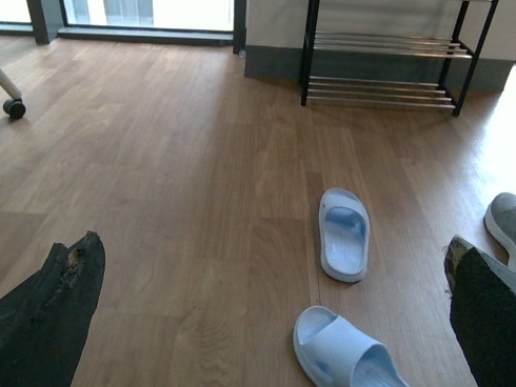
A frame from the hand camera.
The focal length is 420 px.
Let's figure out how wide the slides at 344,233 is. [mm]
92 mm
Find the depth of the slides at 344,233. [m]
0.811 m
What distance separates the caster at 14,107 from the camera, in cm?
122.9 cm
